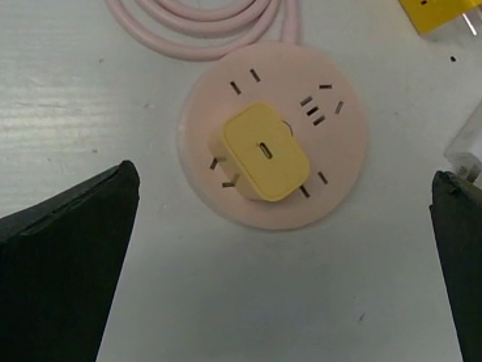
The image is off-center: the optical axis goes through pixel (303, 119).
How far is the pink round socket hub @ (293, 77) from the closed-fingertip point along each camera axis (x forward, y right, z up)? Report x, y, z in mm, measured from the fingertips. (129, 0, 40)
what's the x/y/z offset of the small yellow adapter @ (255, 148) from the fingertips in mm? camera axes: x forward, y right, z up (74, -15, 5)
